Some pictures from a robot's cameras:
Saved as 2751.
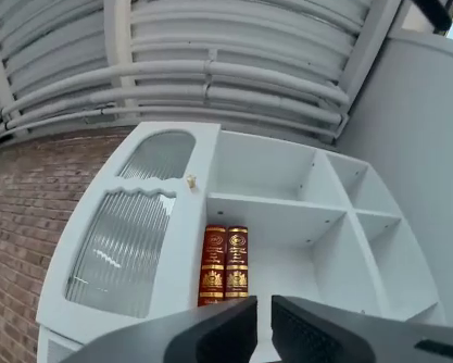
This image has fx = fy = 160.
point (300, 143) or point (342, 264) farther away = point (300, 143)
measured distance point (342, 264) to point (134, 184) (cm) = 58.1
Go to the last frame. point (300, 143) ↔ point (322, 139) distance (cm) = 29.1
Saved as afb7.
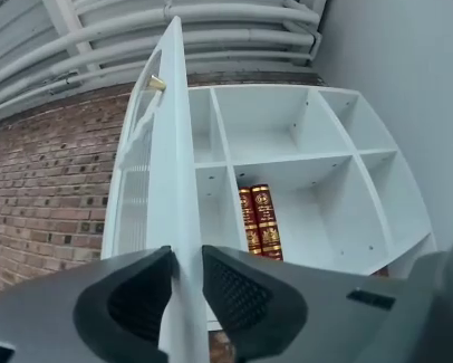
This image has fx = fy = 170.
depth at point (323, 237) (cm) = 61.5
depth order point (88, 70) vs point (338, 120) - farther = point (88, 70)
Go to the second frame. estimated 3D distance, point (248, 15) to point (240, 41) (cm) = 17.7
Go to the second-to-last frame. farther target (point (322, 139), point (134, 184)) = point (322, 139)
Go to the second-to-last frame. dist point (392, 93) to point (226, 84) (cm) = 127.5
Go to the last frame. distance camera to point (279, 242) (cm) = 41.7
